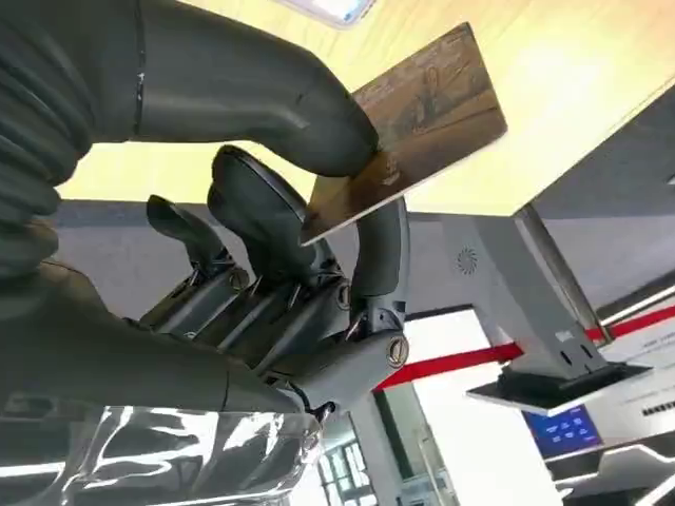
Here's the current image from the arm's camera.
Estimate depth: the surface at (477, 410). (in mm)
3402 mm
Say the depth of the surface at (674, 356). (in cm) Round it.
603 cm
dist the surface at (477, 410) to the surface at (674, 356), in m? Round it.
4.52 m
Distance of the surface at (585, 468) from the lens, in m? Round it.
5.53 m
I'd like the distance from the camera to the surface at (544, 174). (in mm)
589 mm
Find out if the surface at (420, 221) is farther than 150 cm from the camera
yes
